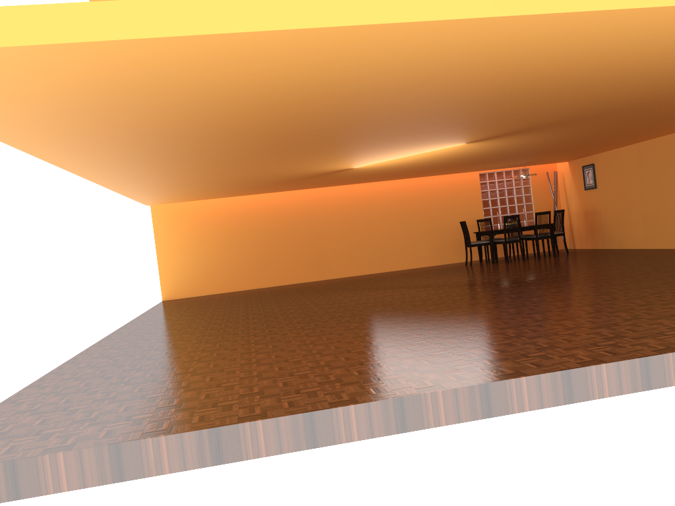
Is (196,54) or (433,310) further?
(433,310)

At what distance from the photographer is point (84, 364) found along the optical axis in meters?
4.69

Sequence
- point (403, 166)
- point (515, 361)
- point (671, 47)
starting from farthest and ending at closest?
point (403, 166) → point (671, 47) → point (515, 361)

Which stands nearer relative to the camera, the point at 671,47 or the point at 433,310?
the point at 671,47

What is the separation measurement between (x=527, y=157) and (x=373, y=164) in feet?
10.3

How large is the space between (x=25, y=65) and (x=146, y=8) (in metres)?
0.66

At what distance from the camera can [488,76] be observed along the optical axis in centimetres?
388

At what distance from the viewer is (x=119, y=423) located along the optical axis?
2.81 metres

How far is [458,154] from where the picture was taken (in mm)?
8062

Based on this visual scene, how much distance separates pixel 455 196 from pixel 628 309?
7.42m

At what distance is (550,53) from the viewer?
3.50 meters

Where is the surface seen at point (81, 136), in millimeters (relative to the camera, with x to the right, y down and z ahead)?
(-1860, -845, 4245)

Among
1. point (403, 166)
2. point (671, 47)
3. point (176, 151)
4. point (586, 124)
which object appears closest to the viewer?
point (671, 47)

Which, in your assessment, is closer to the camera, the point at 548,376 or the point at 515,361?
the point at 548,376

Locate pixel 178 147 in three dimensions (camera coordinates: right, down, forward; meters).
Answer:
(-1.39, -0.92, 5.13)

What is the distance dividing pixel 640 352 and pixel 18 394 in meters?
3.71

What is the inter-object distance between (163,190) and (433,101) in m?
4.86

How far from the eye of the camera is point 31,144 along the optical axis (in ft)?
14.1

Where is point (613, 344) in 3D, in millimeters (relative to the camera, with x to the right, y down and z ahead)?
(1529, 506, 3241)

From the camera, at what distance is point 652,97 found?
5.43 meters

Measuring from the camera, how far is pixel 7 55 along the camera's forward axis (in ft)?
8.26

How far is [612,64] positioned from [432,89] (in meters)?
1.21

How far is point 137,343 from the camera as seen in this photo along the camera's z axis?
5496 millimetres
